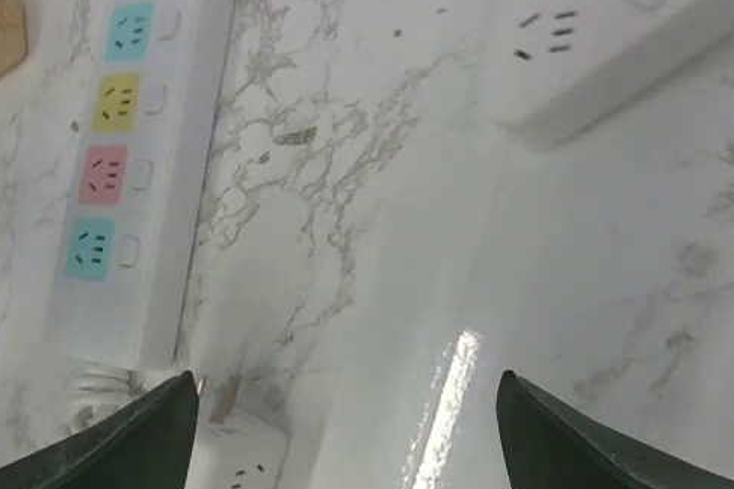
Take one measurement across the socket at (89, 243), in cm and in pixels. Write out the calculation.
Physical span ≈ 3.4 cm
Opposite edges: (84, 280), (94, 219)
Span in the image = √((94 − 84)² + (280 − 219)²) = 62 px
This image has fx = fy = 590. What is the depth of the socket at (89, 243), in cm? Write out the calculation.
Distance = focal length × physical span / span in the image = 590 × 3.4 / 62 = 32.4 cm
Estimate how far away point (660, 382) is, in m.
0.216
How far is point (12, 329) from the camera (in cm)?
40.0
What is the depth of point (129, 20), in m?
0.333
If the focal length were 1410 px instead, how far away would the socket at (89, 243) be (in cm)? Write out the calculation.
Distance = focal length × physical span / span in the image = 1410 × 3.4 / 62 = 77.3 cm
